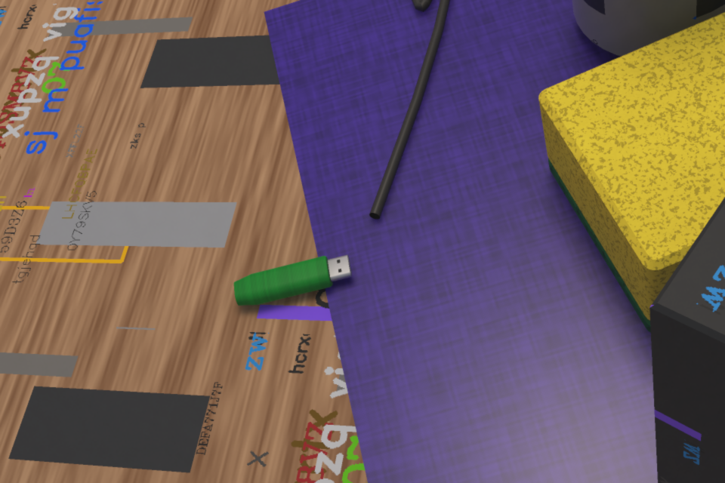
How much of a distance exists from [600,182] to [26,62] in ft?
0.84

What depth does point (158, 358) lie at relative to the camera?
0.36 m

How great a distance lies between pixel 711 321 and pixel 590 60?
0.25 m

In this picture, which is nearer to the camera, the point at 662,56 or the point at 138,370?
the point at 662,56

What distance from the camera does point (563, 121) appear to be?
0.33 metres

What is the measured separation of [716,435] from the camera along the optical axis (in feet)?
0.60

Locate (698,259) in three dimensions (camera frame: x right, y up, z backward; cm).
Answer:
(4.9, -0.3, -16.5)

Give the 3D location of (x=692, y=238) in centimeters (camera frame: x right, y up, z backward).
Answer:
(8.7, 0.1, -30.0)

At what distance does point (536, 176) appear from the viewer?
0.37 meters

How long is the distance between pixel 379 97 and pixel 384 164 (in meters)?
0.03

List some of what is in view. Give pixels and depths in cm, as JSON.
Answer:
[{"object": "plug", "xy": [291, 280], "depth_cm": 36.1}]

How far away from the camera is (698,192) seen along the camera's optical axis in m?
0.31

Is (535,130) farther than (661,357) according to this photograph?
Yes

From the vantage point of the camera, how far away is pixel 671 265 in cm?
30.0

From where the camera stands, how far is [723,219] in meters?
0.17

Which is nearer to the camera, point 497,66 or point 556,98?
point 556,98

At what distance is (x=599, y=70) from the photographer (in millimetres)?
340

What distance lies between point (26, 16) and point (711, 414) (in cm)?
37.9
